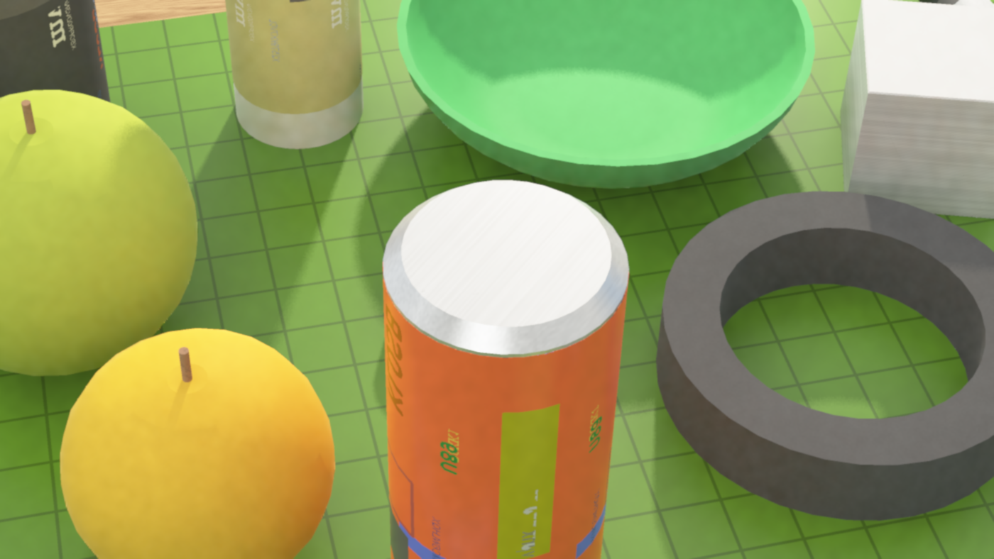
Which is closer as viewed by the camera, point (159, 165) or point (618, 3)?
point (159, 165)

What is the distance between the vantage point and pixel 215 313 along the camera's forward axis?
0.583 metres

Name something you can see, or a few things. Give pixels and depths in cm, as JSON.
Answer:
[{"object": "bowl", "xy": [608, 81], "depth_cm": 65.9}]

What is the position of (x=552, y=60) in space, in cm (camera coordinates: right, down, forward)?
(1.9, -7.6, 66.6)

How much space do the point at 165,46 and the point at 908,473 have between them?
305 millimetres

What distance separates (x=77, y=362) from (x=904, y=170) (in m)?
0.262

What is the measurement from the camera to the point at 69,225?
51.3 cm

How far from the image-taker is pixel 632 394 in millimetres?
563

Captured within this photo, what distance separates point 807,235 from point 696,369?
6.9cm

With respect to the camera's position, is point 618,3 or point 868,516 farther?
point 618,3

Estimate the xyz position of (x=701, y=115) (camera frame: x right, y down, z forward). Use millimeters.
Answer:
(68, -55, 647)

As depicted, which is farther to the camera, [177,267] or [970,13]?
[970,13]

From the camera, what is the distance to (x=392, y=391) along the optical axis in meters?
0.429

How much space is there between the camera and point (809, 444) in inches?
20.46

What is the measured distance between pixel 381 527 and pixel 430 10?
203 mm

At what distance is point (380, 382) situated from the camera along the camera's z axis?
22.23 inches

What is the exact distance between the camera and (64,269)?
514mm

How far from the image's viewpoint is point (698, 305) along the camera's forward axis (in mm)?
556
